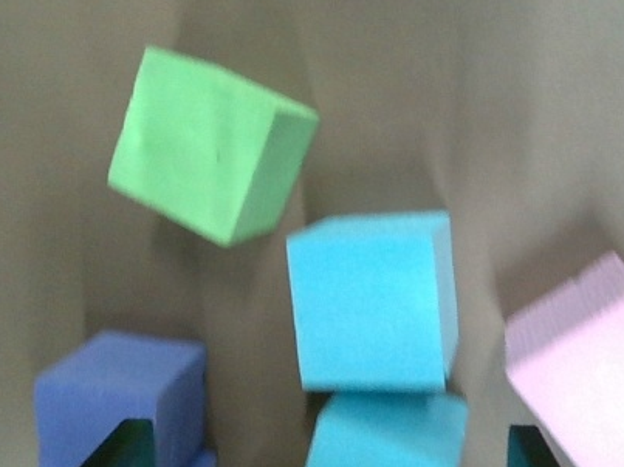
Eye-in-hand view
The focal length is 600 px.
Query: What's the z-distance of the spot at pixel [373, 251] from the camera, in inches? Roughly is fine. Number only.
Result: 9
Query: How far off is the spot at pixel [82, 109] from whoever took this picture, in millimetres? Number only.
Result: 325
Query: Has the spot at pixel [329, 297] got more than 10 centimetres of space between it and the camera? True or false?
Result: True.
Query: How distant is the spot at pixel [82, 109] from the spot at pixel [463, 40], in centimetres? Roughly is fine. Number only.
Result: 20
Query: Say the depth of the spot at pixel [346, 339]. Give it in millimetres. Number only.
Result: 239
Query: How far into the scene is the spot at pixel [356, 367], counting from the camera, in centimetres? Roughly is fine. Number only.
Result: 24
